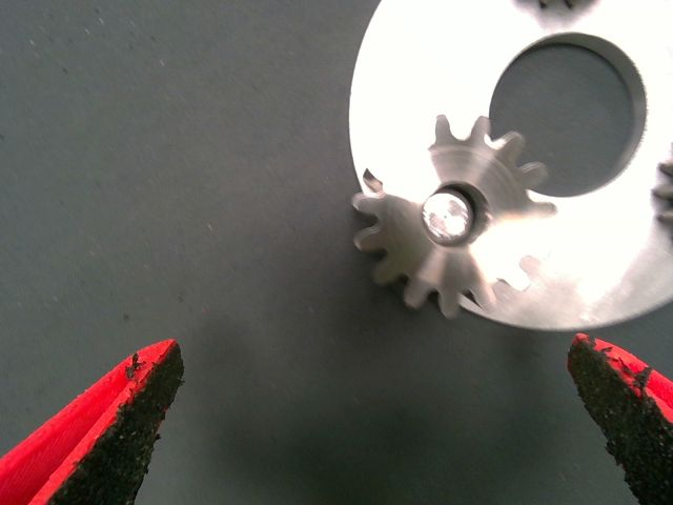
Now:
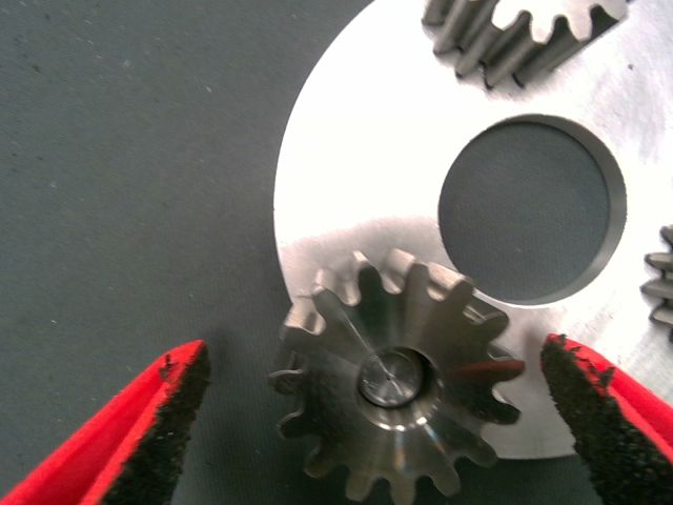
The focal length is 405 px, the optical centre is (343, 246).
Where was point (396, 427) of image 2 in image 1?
[450, 250]
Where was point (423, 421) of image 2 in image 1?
[470, 248]
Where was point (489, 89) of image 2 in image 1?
[542, 7]
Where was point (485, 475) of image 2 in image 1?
[502, 346]
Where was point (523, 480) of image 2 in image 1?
[534, 354]
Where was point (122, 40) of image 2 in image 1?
out of view
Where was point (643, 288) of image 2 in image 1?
[654, 191]
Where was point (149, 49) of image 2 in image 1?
out of view
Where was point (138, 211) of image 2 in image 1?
[234, 92]
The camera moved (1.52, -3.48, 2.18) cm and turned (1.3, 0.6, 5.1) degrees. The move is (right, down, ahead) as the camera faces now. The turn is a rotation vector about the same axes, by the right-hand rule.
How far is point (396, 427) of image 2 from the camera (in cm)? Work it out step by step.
Match in image 1: (450, 250)
Lens distortion: small
With the camera's turn undone = (450, 250) rotated by (-1.3, -0.6, -5.1) degrees = (446, 250)
Shift in y = 250 - 427 = -177 px
Pixels from centre = 250 - 246 = 4 px
Depth = (focal length * move down - pixels from centre * move ahead) / shift = (405 * (-3.48) - 4 * 2.18) / (-177) = (-1409.4 - 8.72) / (-177) = -1418.12 / (-177) = 8.0 cm
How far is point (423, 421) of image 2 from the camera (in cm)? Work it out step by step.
Match in image 1: (470, 248)
Lens distortion: small
With the camera's turn undone = (470, 248) rotated by (-1.3, -0.6, -5.1) degrees = (465, 246)
Shift in y = 246 - 421 = -175 px
Pixels from centre = 246 - 246 = 0 px
Depth = (focal length * move down - pixels from centre * move ahead) / shift = (405 * (-3.48) - 0 * 2.18) / (-175) = (-1409.4 - 0) / (-175) = -1409.4 / (-175) = 8.1 cm
